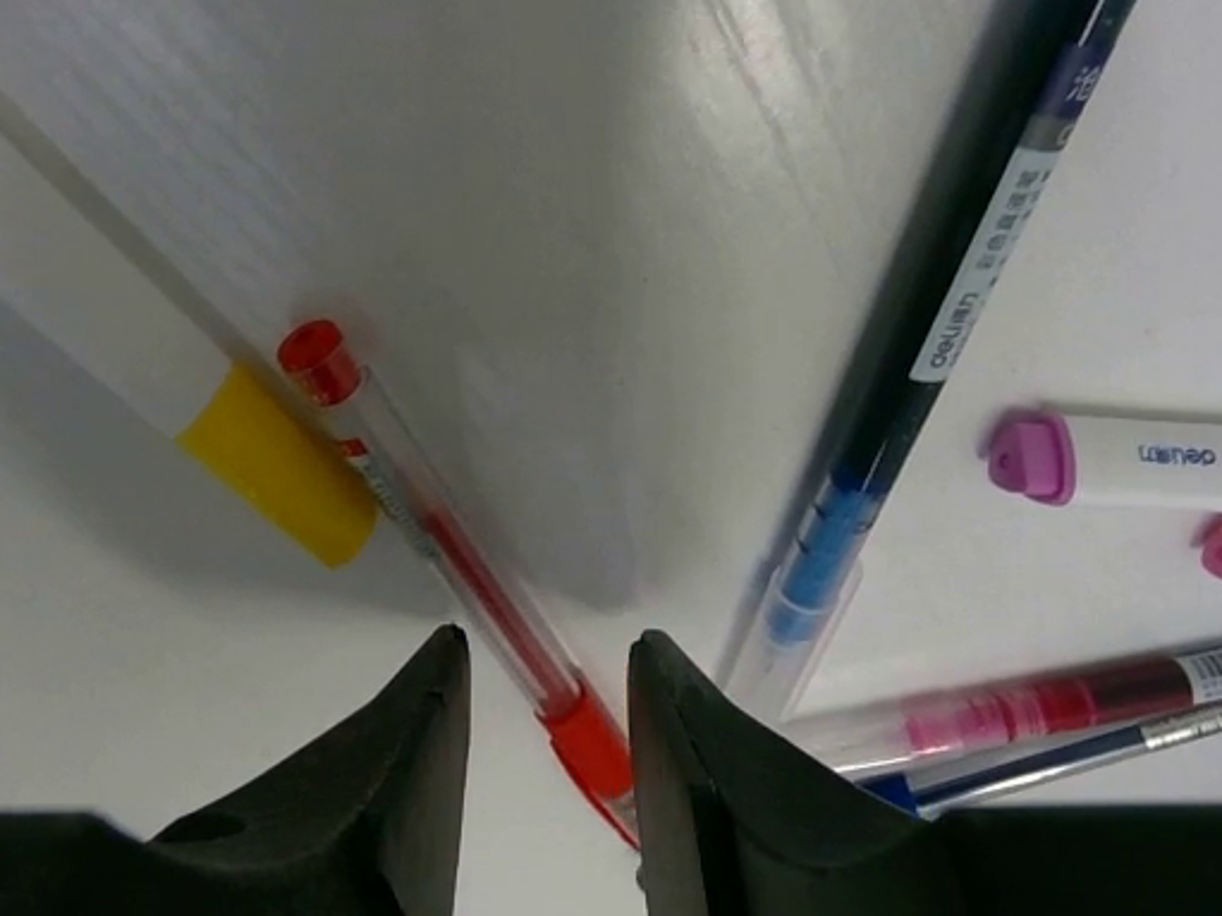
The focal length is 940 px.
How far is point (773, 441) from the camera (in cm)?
13.3
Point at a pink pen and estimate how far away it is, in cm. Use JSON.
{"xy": [1074, 701], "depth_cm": 18.0}
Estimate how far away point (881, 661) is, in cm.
17.4
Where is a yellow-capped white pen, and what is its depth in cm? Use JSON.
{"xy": [273, 469], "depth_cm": 12.1}
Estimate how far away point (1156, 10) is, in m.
0.095
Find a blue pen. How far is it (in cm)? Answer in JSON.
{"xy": [955, 283], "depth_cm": 10.8}
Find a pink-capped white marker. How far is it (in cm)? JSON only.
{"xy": [1170, 455], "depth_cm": 13.2}
